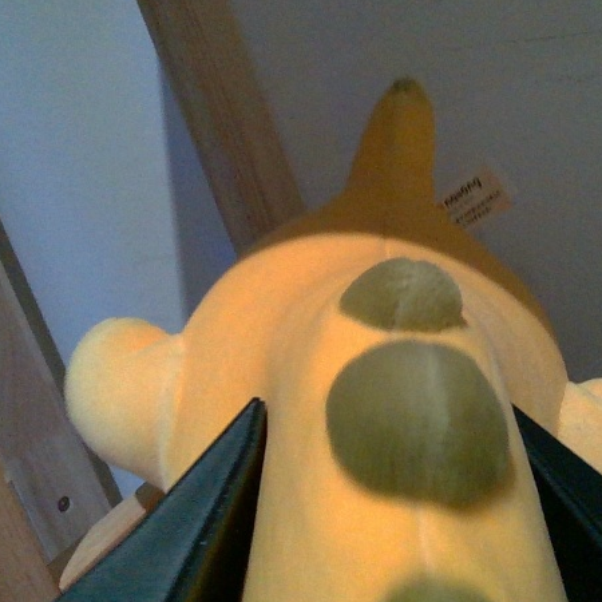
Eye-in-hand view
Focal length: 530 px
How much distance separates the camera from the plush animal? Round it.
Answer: 3 inches
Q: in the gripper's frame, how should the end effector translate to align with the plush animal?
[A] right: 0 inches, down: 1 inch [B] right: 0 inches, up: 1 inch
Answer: [B] right: 0 inches, up: 1 inch
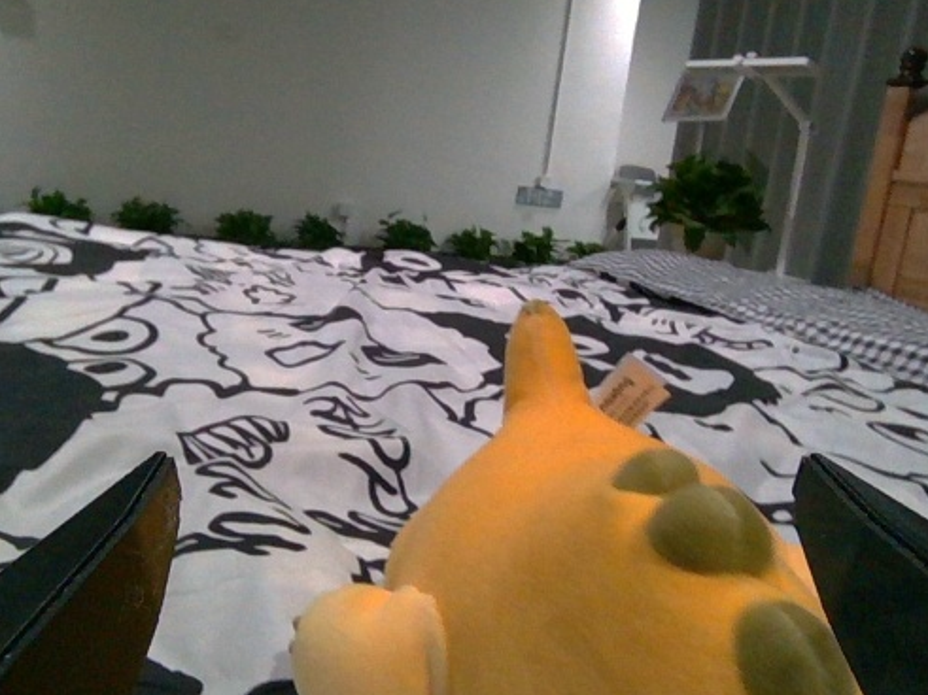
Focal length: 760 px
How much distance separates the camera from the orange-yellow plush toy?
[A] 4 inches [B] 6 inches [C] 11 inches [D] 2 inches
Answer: [B] 6 inches
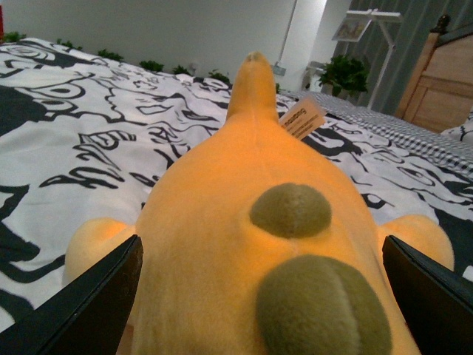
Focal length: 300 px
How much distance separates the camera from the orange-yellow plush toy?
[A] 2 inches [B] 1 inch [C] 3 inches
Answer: [C] 3 inches
